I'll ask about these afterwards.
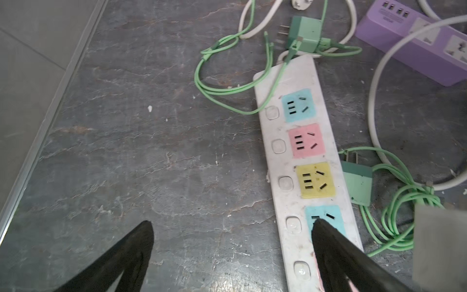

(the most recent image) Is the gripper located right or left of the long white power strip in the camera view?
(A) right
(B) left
(B) left
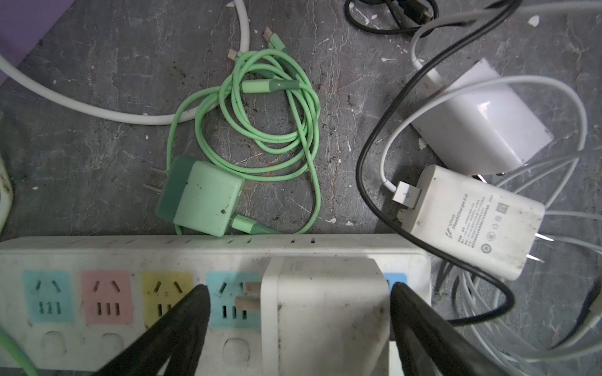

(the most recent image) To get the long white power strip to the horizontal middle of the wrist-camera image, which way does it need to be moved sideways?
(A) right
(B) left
(A) right
